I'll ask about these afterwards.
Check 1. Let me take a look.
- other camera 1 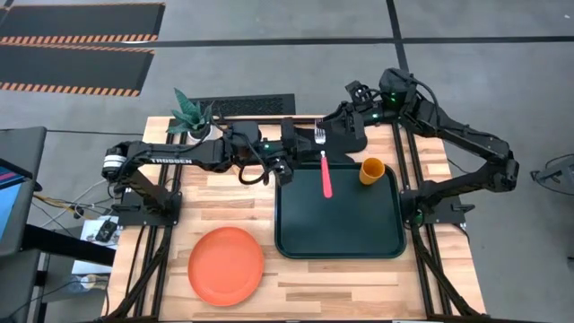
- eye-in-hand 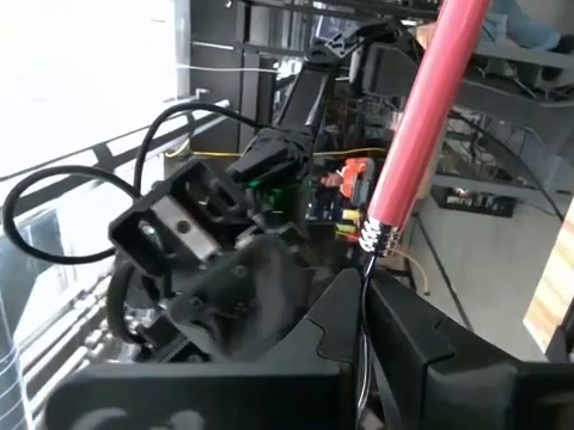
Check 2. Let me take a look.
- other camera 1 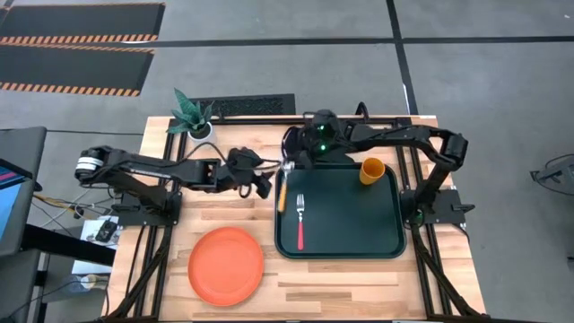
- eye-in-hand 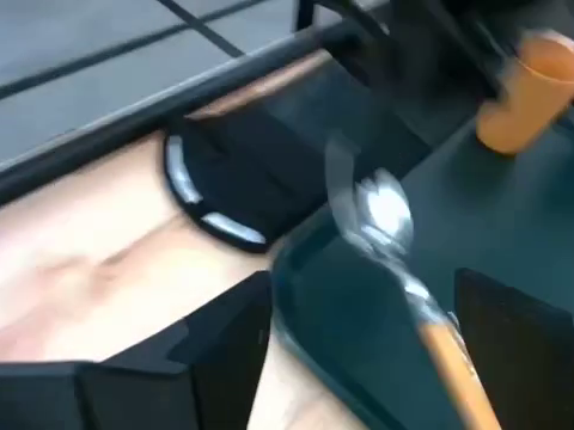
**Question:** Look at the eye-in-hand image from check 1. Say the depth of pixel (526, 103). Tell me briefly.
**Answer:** About 0.41 m from the camera.

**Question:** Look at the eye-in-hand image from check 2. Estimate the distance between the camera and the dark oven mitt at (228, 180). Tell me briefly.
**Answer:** Depth: 0.33 m.

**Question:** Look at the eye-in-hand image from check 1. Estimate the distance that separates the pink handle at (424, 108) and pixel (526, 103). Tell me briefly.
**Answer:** Roughly 0.41 m.

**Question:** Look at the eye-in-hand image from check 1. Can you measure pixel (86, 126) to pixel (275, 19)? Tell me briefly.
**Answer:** approx 2.72 m

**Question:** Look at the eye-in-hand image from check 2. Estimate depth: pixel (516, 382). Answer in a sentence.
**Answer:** I'd estimate 0.07 m.

